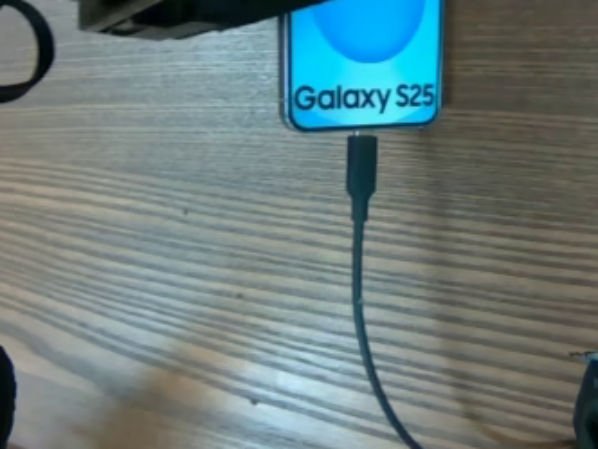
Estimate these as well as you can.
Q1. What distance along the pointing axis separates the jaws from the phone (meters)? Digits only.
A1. 0.16

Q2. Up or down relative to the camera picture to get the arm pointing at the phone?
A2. up

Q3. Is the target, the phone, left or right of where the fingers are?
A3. right

